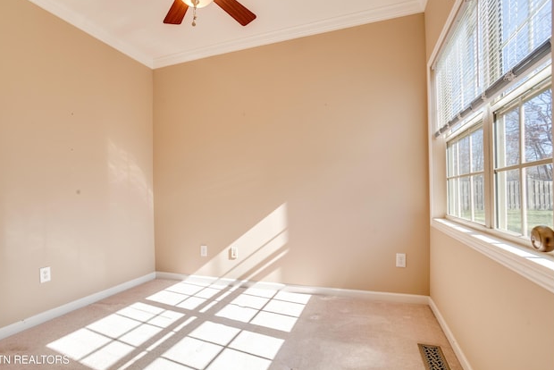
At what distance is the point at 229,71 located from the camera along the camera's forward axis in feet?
9.83

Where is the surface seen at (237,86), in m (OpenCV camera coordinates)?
(-0.42, -1.05, 2.96)

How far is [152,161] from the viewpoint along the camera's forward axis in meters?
3.29

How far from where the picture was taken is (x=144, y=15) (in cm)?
249

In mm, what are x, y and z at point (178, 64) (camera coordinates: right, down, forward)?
(-1146, -1393, 3218)

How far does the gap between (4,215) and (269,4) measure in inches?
102

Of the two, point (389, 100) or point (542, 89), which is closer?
point (542, 89)

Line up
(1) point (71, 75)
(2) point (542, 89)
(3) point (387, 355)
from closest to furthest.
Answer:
(2) point (542, 89), (3) point (387, 355), (1) point (71, 75)

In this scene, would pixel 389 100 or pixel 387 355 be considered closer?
pixel 387 355

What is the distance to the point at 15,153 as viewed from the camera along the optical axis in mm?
2029

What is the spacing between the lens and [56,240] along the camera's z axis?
2.28 metres

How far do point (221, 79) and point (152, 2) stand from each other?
0.92 meters

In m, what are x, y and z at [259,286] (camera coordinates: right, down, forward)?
(-0.18, 1.04, 2.84)

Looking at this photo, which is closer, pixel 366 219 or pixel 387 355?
pixel 387 355

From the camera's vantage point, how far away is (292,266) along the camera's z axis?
2.74 metres

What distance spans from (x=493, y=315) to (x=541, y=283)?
465 millimetres

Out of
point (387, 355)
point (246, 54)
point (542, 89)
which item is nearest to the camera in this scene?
point (542, 89)

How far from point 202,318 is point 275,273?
0.84 metres

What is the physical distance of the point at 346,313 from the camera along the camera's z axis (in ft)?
7.44

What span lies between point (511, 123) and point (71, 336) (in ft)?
9.52

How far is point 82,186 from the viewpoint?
2.50 metres

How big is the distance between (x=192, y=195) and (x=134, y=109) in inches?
44.9

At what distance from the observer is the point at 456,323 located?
68.4 inches
